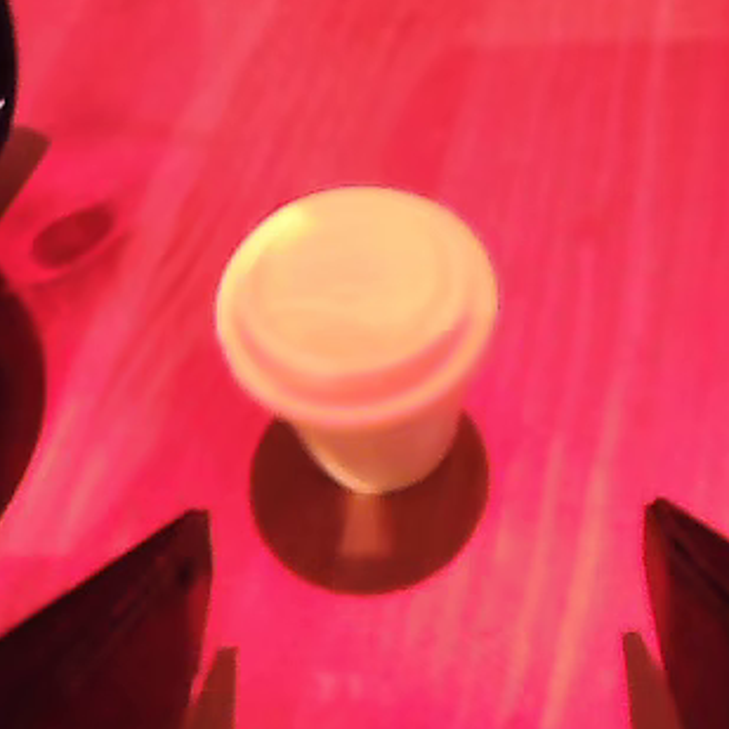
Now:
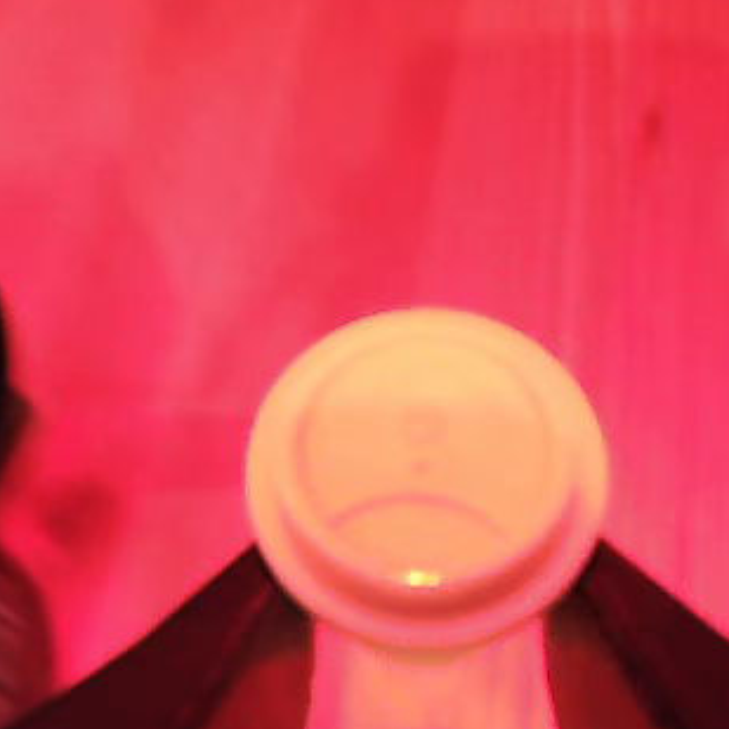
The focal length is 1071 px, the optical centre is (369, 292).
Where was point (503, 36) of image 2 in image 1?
out of view
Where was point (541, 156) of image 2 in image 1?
out of view
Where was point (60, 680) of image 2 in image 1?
[48, 408]
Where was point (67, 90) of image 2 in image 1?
out of view
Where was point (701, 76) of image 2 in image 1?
out of view
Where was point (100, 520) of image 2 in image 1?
[106, 252]
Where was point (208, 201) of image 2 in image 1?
out of view
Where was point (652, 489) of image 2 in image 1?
out of view
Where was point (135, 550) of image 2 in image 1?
[143, 284]
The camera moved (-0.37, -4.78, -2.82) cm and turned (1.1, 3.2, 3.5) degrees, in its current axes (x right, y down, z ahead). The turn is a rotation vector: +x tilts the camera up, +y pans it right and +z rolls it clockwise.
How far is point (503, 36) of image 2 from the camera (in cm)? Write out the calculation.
Same point in image 1: out of view, so can't triangulate
Estimated depth ≈ 29.2 cm
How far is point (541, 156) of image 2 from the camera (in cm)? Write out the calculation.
Same point in image 1: out of view, so can't triangulate
Estimated depth ≈ 26.8 cm
